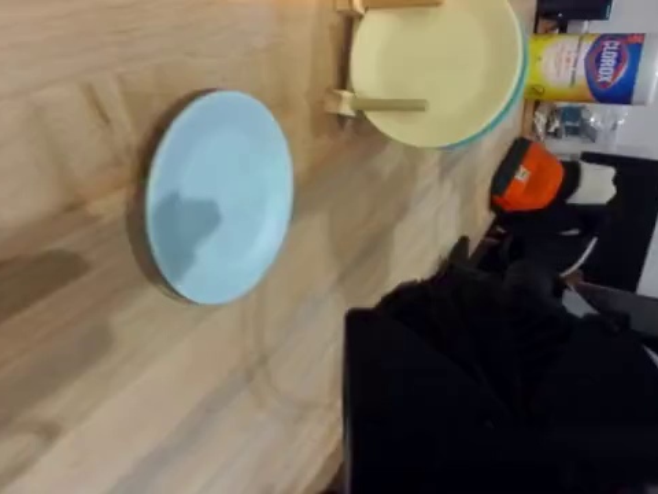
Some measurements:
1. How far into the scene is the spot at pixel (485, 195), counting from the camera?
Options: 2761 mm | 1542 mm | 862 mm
862 mm
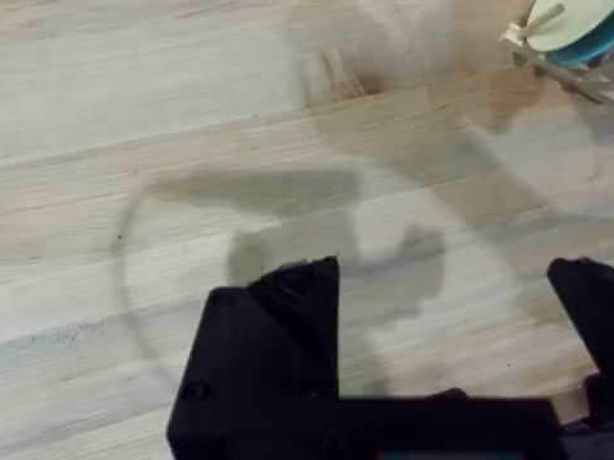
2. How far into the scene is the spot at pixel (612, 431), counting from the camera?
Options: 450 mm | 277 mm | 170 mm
450 mm
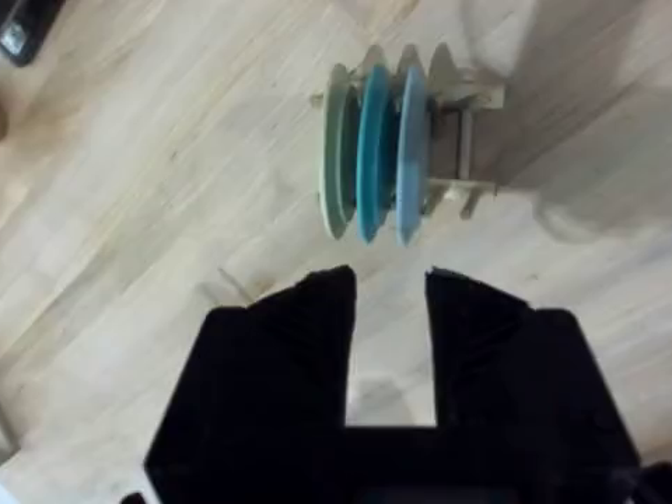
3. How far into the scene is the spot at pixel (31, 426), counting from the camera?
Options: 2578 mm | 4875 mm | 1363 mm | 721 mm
721 mm
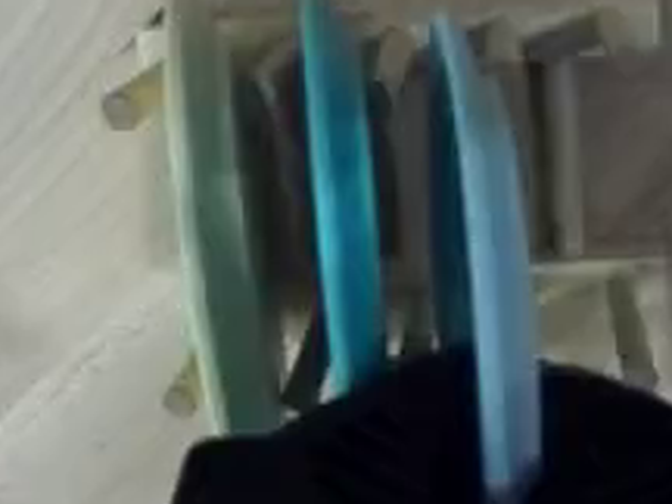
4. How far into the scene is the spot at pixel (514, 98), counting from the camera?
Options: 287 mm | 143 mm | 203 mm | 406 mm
287 mm
